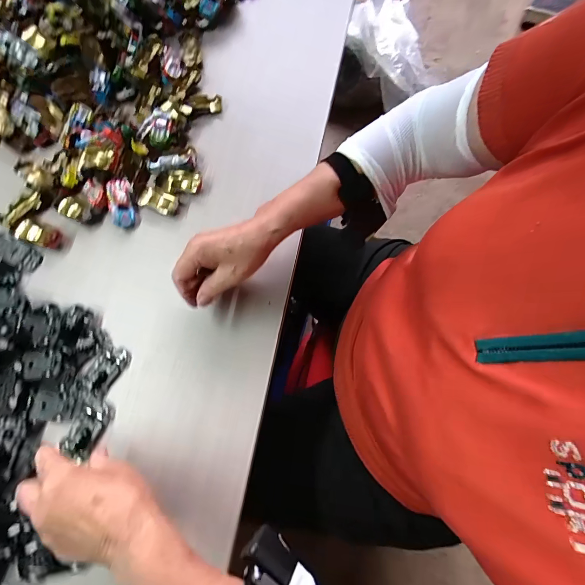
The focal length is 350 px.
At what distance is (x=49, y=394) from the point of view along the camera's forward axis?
37.8 centimetres

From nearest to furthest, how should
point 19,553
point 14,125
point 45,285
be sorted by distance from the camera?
point 19,553
point 45,285
point 14,125

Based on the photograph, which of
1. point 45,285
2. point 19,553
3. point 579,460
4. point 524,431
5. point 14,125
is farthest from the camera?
point 14,125

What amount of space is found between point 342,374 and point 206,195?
0.302m

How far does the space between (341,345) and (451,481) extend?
0.246 m

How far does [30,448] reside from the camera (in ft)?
1.190

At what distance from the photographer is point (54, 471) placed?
28.0cm

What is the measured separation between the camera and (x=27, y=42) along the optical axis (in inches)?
19.97

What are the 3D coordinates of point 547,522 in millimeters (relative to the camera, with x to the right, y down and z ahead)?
(129, 117, 175)

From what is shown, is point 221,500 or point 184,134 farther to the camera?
point 184,134

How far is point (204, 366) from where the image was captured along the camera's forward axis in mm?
397

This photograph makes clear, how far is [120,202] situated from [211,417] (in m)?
0.298

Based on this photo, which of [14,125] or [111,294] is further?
[14,125]

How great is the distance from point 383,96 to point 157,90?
1258 mm

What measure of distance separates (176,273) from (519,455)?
31.8 cm

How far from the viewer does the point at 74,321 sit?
0.398m

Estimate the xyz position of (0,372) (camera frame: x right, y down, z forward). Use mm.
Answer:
(-320, 88, 379)

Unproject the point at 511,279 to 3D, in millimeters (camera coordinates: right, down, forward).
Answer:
(140, -8, 221)

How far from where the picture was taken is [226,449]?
1.205ft

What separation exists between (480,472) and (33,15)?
76.8 cm

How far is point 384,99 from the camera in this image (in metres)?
1.508

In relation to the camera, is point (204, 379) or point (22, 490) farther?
point (204, 379)

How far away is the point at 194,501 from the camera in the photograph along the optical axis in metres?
0.332
